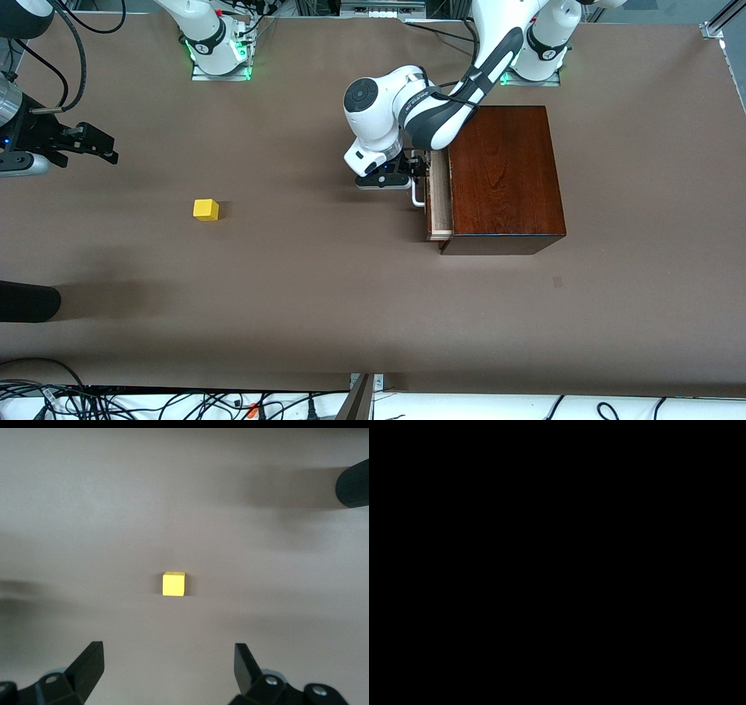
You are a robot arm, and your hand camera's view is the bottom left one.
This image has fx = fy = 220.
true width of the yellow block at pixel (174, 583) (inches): 2.1
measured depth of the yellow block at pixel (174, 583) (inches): 20.4
